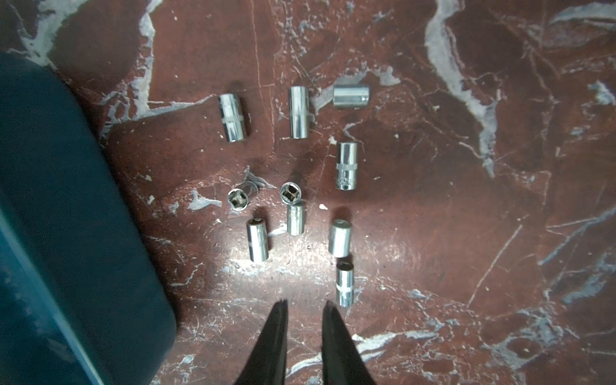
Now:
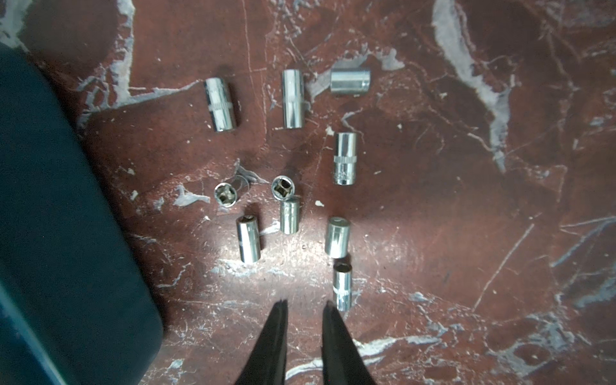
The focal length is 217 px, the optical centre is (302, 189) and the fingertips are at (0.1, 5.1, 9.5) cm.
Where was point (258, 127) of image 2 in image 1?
[267, 137]
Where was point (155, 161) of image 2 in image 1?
[171, 168]
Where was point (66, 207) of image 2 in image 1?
[93, 212]
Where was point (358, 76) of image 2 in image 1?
[358, 92]
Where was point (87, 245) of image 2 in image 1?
[111, 246]
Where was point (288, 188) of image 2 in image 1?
[295, 193]
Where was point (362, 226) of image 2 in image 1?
[363, 228]
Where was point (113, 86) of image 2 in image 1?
[133, 100]
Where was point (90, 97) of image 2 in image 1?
[112, 110]
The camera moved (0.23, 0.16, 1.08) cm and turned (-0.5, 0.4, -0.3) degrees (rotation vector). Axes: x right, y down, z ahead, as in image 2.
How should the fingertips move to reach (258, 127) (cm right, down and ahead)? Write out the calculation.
In image 1: (267, 137)
Lens distortion: small
Corrected for the turn = (267, 137) rotated by (0.5, -0.4, 0.3) degrees = (266, 135)
Shift in x = 266 - 258 = 8 px, too small to triangulate
Depth by eye: about 12.6 cm
Right of the camera: about -2.6 cm
Down from the camera: about -3.4 cm
From the fingertips = (right, down, depth) - fingertips = (-2.6, -3.4, 12.6) - (0.1, 5.1, 9.5) = (-2.7, -8.5, 3.1) cm
Would the fingertips close on that exact spot? no
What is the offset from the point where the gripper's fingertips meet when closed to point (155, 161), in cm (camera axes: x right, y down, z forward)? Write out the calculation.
In image 1: (171, 168)
Lens distortion: small
Corrected for the turn = (171, 168) rotated by (0.5, -0.4, 0.3) degrees = (169, 165)
Shift in x = 169 - 155 = 14 px
Pixels from centre = 169 - 302 = -133 px
Depth = (focal length * move right - pixels from centre * move ahead) / shift = (217 * 0.23 - (-133) * 1.08) / 14 = (49.91 - (-143.64)) / 14 = 193.55 / 14 = 13.8 cm
Right of the camera = (x - centre x) * depth / focal length = (155 - 302) * 13.8 / 217 = -9.3 cm
Down from the camera = (y - centre y) * depth / focal length = (161 - 189) * 13.8 / 217 = -1.8 cm
From the fingertips = (right, down, depth) - fingertips = (-9.3, -1.8, 13.8) - (0.1, 5.1, 9.5) = (-9.4, -6.9, 4.3) cm
Would the fingertips close on that exact spot? no
